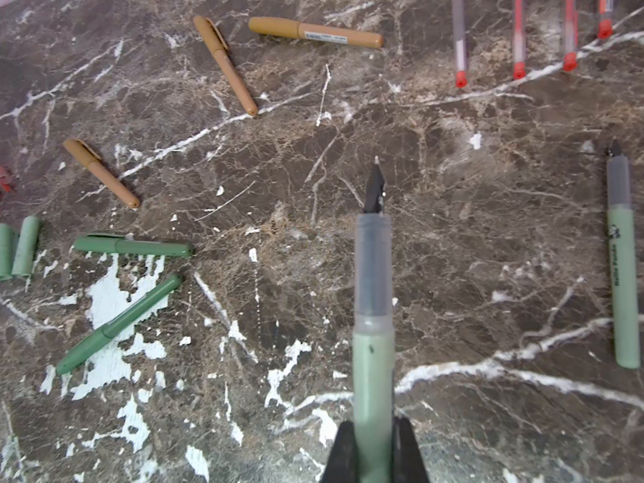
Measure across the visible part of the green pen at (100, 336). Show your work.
Actual span ≈ 14.1 cm
Endpoints: (55, 371), (180, 276)
Span in pixels = √((180 - 55)² + (371 - 276)²) = 157 px
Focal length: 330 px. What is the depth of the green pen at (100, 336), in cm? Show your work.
Distance = focal length × actual span / span in pixels = 330 × 14.1 / 157 = 29.6 cm
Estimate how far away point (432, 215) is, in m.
0.226
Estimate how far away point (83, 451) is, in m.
0.270
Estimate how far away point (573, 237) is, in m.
0.197
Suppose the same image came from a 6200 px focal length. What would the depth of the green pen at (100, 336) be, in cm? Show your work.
Distance = focal length × actual span / span in pixels = 6200 × 14.1 / 157 = 556.8 cm
